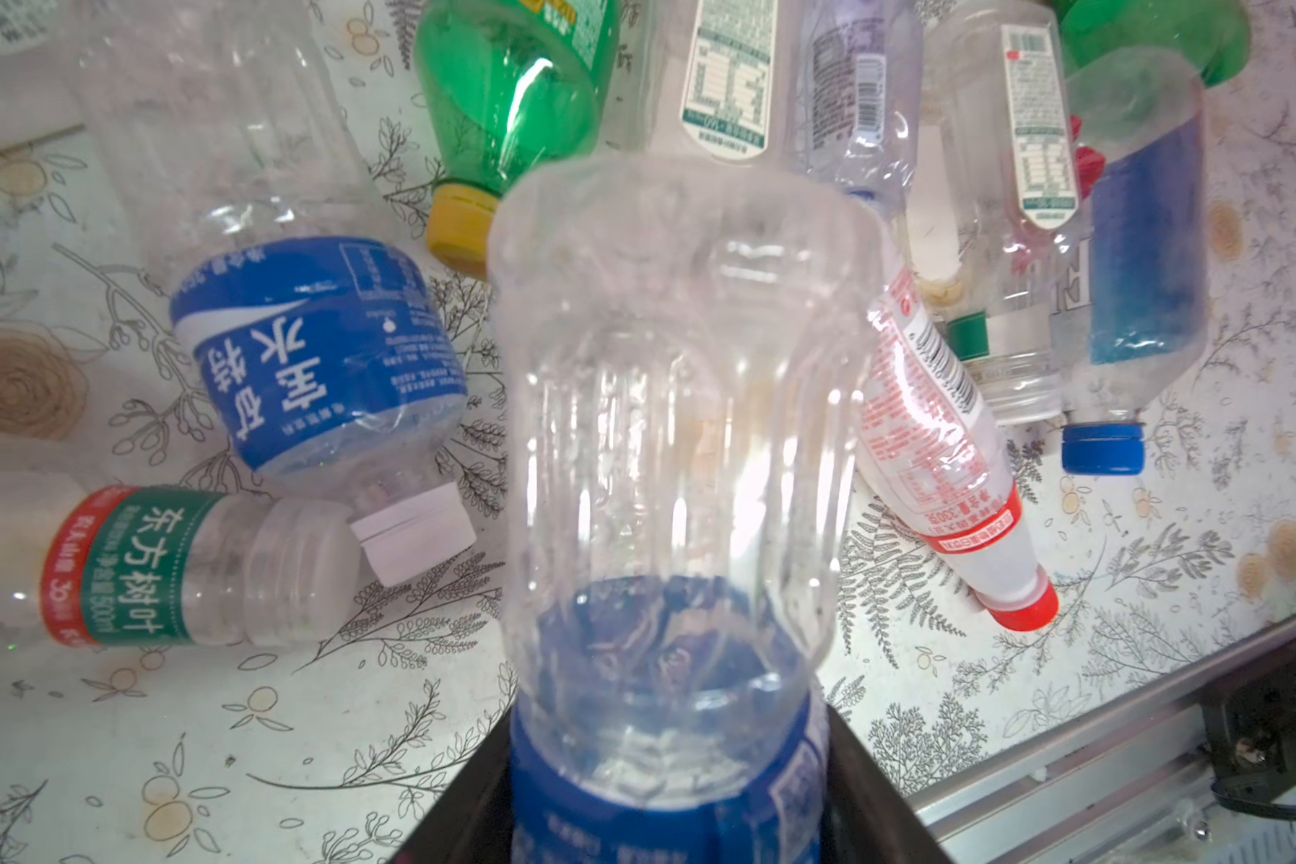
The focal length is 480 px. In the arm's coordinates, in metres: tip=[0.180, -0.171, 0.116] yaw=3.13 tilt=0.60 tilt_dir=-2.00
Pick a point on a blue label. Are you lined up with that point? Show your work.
Blue label: at (305, 320)
Going straight down, the gripper lands at: (595, 607)
Error right in the picture ≈ -0.081 m
Error up in the picture ≈ 0.085 m
Picture right, in the arm's axes = (cos(yaw), sin(yaw)) = (cos(3.13), sin(3.13)) = (-1.000, 0.012)
Picture up, in the arm's axes = (-sin(yaw), cos(yaw)) = (-0.012, -1.000)
Move = error right * picture right + error up * picture up = -0.081 * (-1.000, 0.012) + 0.085 * (-0.012, -1.000) = (0.080, -0.086) m
Target = tip + move = (0.180, -0.171) + (0.080, -0.086) = (0.260, -0.257) m
Distance to move = sqrt(0.080^2 + (-0.086)^2) = 0.117 m
Lined up (within 0.02 m)? 0.117 >= 0.02, so no
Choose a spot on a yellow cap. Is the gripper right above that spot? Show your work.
Yellow cap: at (464, 206)
Going straight down, the gripper lands at: (595, 607)
Error right in the picture ≈ -0.047 m
Error up in the picture ≈ 0.127 m
Picture right, in the arm's axes = (cos(yaw), sin(yaw)) = (cos(3.13), sin(3.13)) = (-1.000, 0.012)
Picture up, in the arm's axes = (-sin(yaw), cos(yaw)) = (-0.012, -1.000)
Move = error right * picture right + error up * picture up = -0.047 * (-1.000, 0.012) + 0.127 * (-0.012, -1.000) = (0.045, -0.128) m
Target = tip + move = (0.180, -0.171) + (0.045, -0.128) = (0.225, -0.299) m
Distance to move = sqrt(0.045^2 + (-0.128)^2) = 0.136 m
Lined up (within 0.02 m)? 0.136 >= 0.02, so no
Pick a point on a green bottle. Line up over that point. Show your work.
Green bottle: at (1201, 26)
Going straight down, the gripper lands at: (595, 607)
Error right in the picture ≈ 0.284 m
Error up in the picture ≈ 0.253 m
Picture right, in the arm's axes = (cos(yaw), sin(yaw)) = (cos(3.13), sin(3.13)) = (-1.000, 0.012)
Picture up, in the arm's axes = (-sin(yaw), cos(yaw)) = (-0.012, -1.000)
Move = error right * picture right + error up * picture up = 0.284 * (-1.000, 0.012) + 0.253 * (-0.012, -1.000) = (-0.287, -0.250) m
Target = tip + move = (0.180, -0.171) + (-0.287, -0.250) = (-0.107, -0.421) m
Distance to move = sqrt((-0.287)^2 + (-0.250)^2) = 0.381 m
Lined up before the move (within 0.02 m)? 0.381 >= 0.02, so no
